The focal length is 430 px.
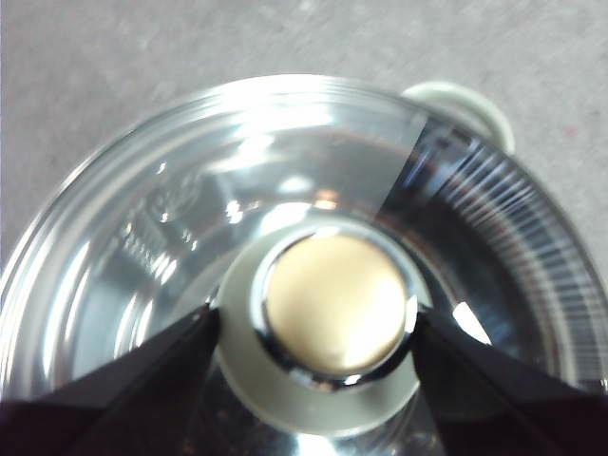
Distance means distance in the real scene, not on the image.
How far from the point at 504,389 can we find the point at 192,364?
0.237ft

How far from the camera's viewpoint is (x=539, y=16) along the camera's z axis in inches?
17.19

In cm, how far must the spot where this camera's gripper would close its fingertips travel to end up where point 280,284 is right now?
2.1

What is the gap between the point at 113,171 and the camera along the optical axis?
0.184 meters

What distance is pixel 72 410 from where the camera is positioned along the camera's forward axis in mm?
68

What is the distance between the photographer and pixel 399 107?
0.212m

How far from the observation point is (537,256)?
19.8 cm

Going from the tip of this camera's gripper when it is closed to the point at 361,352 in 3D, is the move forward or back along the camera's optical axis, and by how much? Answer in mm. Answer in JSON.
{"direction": "back", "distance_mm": 21}

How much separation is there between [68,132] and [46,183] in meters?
0.047

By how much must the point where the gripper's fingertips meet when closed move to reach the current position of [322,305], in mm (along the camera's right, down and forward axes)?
(3, -6, -17)

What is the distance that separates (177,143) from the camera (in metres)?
0.194

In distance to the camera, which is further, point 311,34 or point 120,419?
point 311,34

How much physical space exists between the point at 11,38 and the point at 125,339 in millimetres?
326

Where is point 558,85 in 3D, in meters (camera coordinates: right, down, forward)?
(0.230, -0.133, 0.403)

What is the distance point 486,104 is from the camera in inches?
9.25

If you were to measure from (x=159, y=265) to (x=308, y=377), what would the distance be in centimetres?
13.5

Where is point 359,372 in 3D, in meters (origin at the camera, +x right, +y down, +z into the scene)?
(0.012, 0.037, 0.110)

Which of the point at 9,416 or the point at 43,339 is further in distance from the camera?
the point at 43,339

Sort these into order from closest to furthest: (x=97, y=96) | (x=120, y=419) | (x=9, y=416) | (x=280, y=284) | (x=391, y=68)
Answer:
(x=9, y=416) < (x=120, y=419) < (x=280, y=284) < (x=97, y=96) < (x=391, y=68)

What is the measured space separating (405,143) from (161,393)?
0.167 metres

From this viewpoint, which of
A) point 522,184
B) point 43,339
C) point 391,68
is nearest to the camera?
point 43,339

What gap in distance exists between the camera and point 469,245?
0.748ft

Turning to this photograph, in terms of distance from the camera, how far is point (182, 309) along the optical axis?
243 mm

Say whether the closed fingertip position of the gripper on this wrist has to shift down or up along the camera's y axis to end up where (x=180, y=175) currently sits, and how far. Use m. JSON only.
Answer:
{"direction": "up", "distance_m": 0.052}

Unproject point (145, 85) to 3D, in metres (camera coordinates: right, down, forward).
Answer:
(-0.140, -0.121, 0.367)

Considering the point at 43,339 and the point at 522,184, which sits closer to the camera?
the point at 43,339

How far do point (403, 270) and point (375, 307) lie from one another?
0.014 m
